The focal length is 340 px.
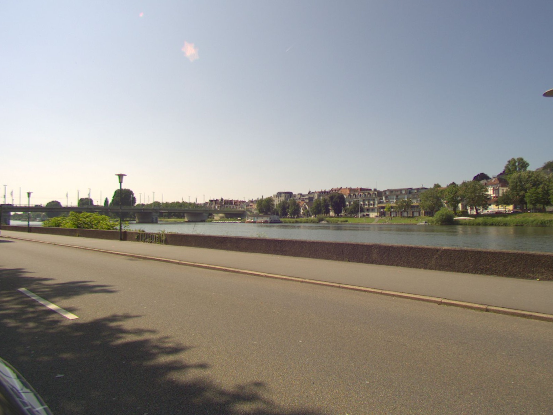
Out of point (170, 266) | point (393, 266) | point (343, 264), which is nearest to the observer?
point (393, 266)

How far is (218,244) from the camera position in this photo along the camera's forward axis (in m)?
14.7

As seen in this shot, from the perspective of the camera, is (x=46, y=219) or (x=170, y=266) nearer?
(x=170, y=266)

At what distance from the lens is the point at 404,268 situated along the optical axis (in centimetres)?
923

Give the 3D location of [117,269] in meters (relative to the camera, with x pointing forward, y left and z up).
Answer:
(10.61, 4.82, -1.82)

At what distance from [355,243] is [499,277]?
155 inches

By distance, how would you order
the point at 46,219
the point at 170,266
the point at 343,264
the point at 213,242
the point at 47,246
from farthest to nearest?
the point at 46,219 > the point at 47,246 > the point at 213,242 > the point at 170,266 > the point at 343,264

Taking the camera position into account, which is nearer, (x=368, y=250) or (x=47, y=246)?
(x=368, y=250)

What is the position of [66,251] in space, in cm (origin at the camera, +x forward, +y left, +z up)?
(1694, 1012, -205)

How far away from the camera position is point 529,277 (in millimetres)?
7440

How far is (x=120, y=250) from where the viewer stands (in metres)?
15.8

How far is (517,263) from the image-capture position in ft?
24.8

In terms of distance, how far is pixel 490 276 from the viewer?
790 cm

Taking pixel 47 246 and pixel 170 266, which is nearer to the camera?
pixel 170 266

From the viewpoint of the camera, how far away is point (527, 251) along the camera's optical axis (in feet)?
25.3

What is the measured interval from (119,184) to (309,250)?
47.6 feet

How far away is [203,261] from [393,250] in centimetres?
608

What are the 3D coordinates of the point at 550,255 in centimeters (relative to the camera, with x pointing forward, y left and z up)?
(719, -583, -99)

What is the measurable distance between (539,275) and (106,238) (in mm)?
22444

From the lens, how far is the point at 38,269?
33.7 feet

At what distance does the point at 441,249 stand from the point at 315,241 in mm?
4098

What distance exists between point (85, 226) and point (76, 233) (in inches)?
88.5

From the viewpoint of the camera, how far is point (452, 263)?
8466mm
